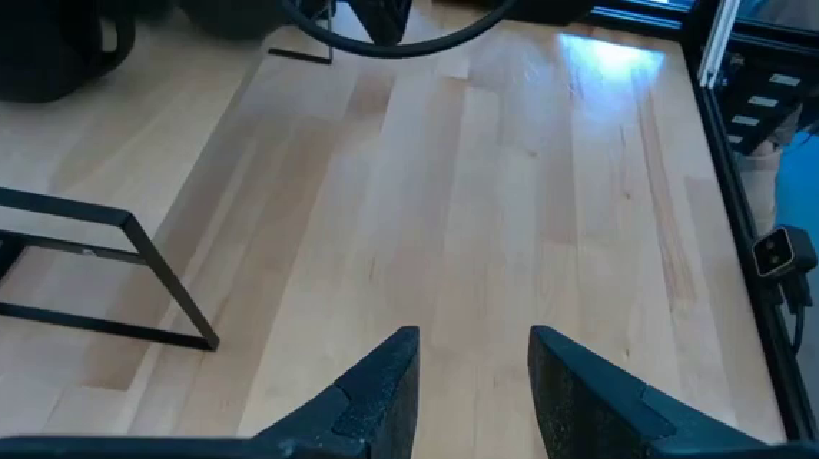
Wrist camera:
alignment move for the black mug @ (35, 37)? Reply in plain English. 24.8 cm to the left and 8.8 cm up in the gripper frame.
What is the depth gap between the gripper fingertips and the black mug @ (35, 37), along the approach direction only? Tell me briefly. About 20.8 cm.
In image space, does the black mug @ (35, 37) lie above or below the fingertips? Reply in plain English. In the photo, the black mug @ (35, 37) is above the fingertips.
